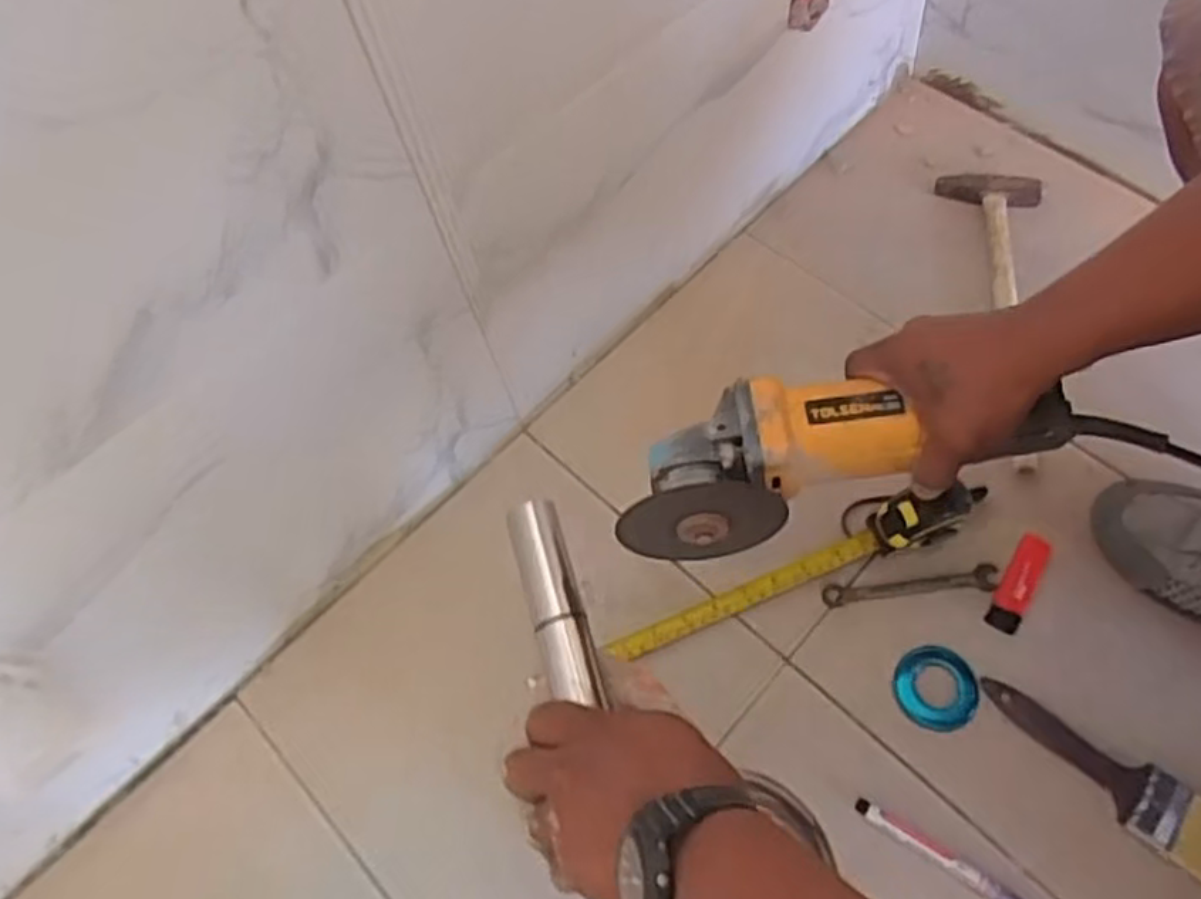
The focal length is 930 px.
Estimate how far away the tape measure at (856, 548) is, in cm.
71.7
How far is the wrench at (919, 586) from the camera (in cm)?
73.0
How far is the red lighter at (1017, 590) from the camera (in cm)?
72.1
